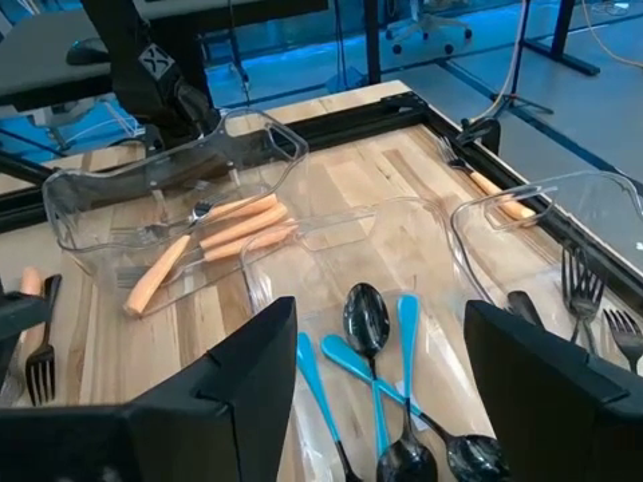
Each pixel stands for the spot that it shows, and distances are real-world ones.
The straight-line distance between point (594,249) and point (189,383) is 0.465 m.
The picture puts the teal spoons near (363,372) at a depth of 0.367 m.
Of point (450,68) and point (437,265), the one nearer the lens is point (437,265).
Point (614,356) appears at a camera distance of 0.347 m.
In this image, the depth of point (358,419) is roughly 0.342 m.
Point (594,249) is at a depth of 0.421 m.
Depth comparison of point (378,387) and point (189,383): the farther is point (378,387).
